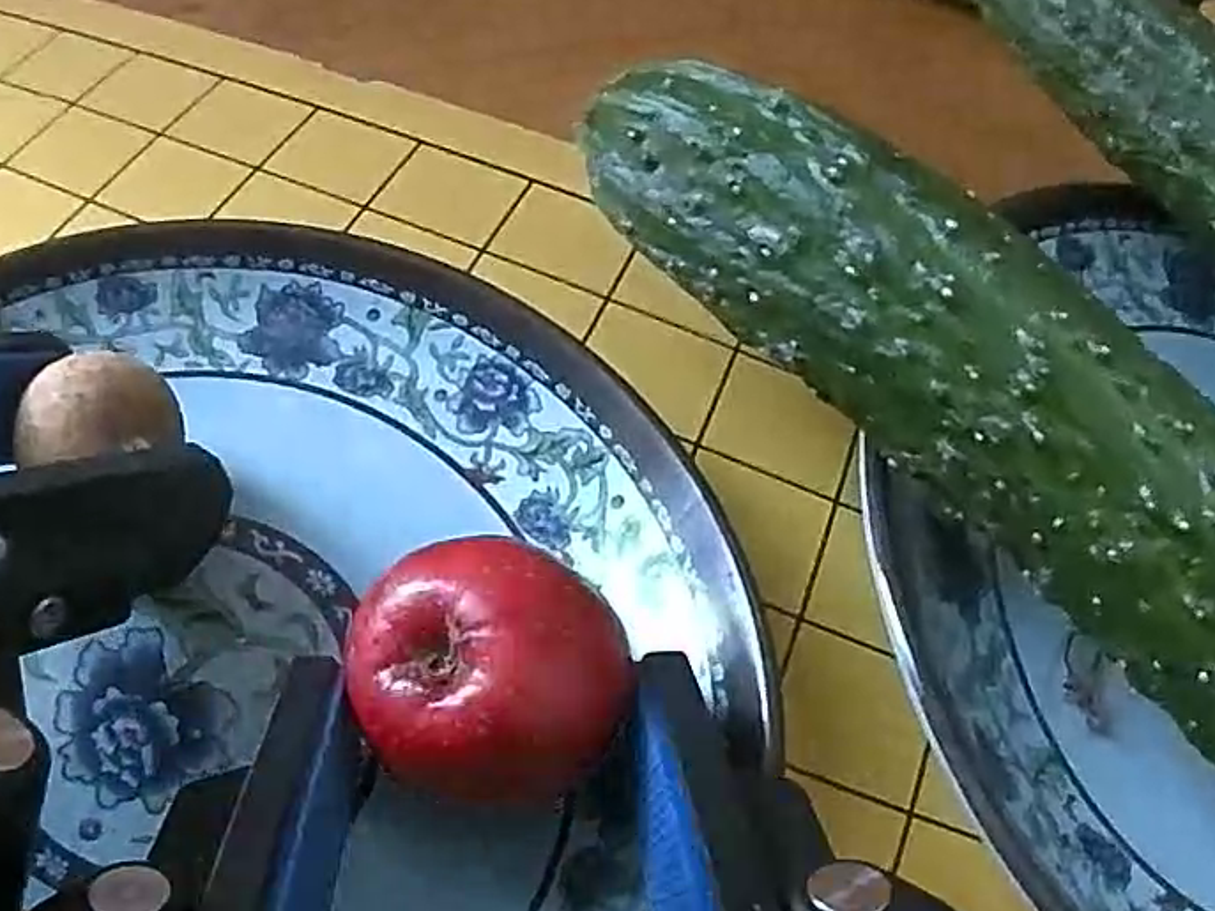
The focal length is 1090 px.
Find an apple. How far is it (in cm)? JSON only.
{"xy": [489, 667], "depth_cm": 10.7}
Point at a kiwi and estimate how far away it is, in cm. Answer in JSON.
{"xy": [96, 409], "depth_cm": 13.3}
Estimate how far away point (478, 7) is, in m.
0.249
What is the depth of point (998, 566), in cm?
14.8
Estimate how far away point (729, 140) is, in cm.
13.6
